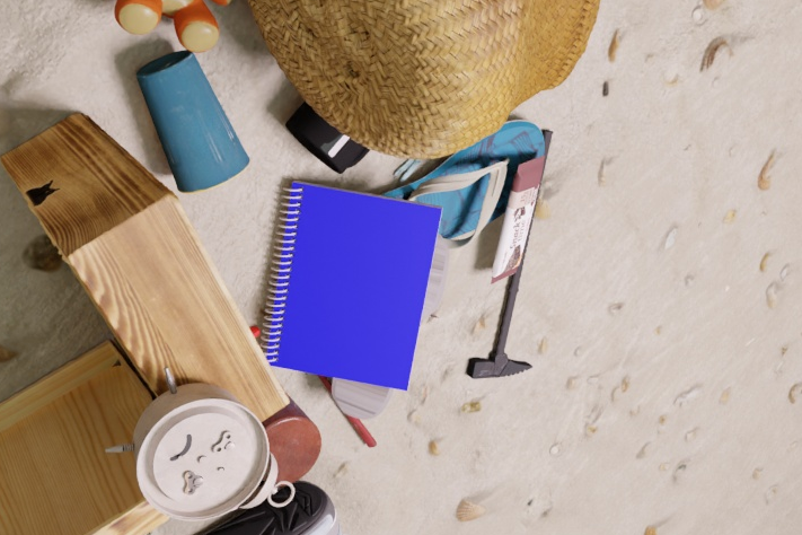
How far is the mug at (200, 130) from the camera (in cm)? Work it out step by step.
Edges: (156, 58), (219, 184)
Actual span across the view: about 13.6 cm
Span in pixels = sqrt((219 - 156)^2 + (184 - 58)^2) = 141 px
Focal length: about 1040 px
Depth = focal length * actual span / span in pixels = 1040 * 13.6 / 141 = 100.3 cm
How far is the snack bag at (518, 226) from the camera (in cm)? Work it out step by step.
Edges: (532, 158), (503, 279)
Actual span across the view: about 14.8 cm
Span in pixels = sqrt((532 - 503)^2 + (279 - 158)^2) = 124 px
Depth = focal length * actual span / span in pixels = 1040 * 14.8 / 124 = 124.1 cm
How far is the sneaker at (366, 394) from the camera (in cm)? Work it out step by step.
Edges: (452, 242), (332, 400)
Actual span across the view: about 22.8 cm
Span in pixels = sqrt((452 - 332)^2 + (400 - 242)^2) = 198 px
Depth = focal length * actual span / span in pixels = 1040 * 22.8 / 198 = 119.8 cm
